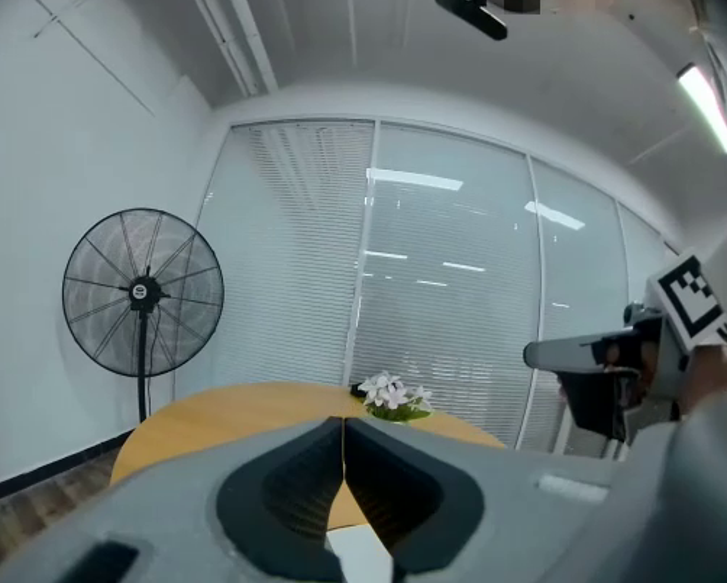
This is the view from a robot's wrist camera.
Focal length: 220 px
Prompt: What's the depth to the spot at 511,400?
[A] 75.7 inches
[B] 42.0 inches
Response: [B] 42.0 inches

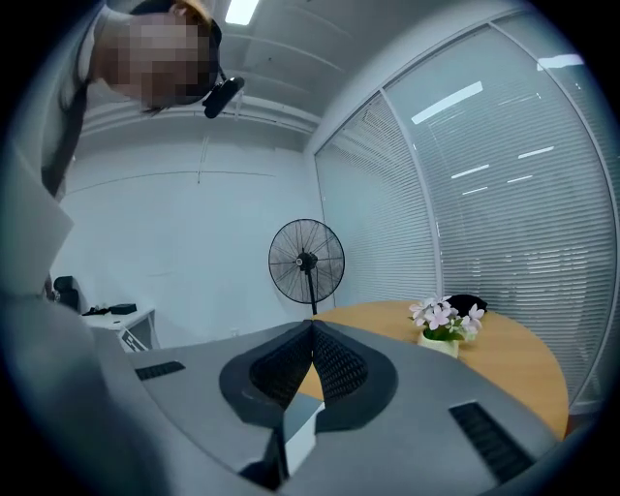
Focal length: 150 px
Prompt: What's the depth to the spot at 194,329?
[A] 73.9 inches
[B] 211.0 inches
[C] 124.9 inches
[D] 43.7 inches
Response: [D] 43.7 inches

